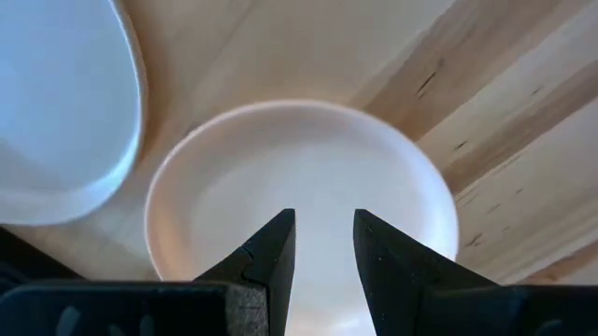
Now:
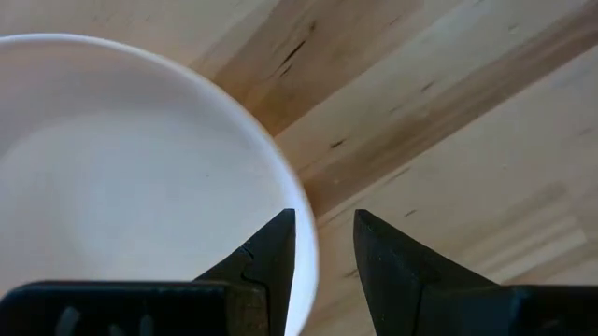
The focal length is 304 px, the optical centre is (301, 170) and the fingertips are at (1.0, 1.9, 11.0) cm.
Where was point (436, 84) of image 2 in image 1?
[542, 89]
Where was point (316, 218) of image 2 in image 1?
[453, 197]
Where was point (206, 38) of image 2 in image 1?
[361, 80]
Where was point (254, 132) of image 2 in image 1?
[397, 141]
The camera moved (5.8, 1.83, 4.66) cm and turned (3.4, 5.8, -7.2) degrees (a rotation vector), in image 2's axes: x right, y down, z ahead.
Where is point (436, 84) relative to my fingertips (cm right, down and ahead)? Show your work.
Match in image 1: (542, 89)
Lens distortion: small
Corrected for the turn = (542, 89) rotated by (-3.4, -5.8, 7.2) degrees = (500, 139)
Parallax in x = 500 - 436 = 64 px
Pixels from centre = 500 - 301 = 199 px
Depth = (focal length × move right - pixels from centre × move ahead) / parallax = (304 × 5.8 - 199 × 4.66) / 64 = (1763.2 - 927.34) / 64 = 835.86 / 64 = 13.1 cm
Right of the camera = (x - centre x) × depth / focal length = (436 - 301) × 13.1 / 304 = 5.8 cm
Down from the camera = (y - centre y) × depth / focal length = (84 - 170) × 13.1 / 304 = -3.7 cm
Offset = (right, down, depth) - fingertips = (5.8, -3.7, 13.1) - (1.0, 1.9, 11.0) = (4.8, -5.6, 2.1) cm
Would the fingertips close on that exact spot? no
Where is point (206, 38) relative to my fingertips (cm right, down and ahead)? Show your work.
Match in image 1: (361, 80)
Lens distortion: small
Corrected for the turn = (361, 80) rotated by (-3.4, -5.8, 7.2) degrees = (338, 107)
Parallax in x = 338 - 206 = 132 px
Pixels from centre = 338 - 301 = 37 px
Depth = (focal length × move right - pixels from centre × move ahead) / parallax = (304 × 5.8 - 37 × 4.66) / 132 = (1763.2 - 172.42) / 132 = 1590.78 / 132 = 12.1 cm
Right of the camera = (x - centre x) × depth / focal length = (206 - 301) × 12.1 / 304 = -3.8 cm
Down from the camera = (y - centre y) × depth / focal length = (38 - 170) × 12.1 / 304 = -5.3 cm
Offset = (right, down, depth) - fingertips = (-3.8, -5.3, 12.1) - (1.0, 1.9, 11.0) = (-4.8, -7.2, 1.1) cm
Would the fingertips close on that exact spot? no
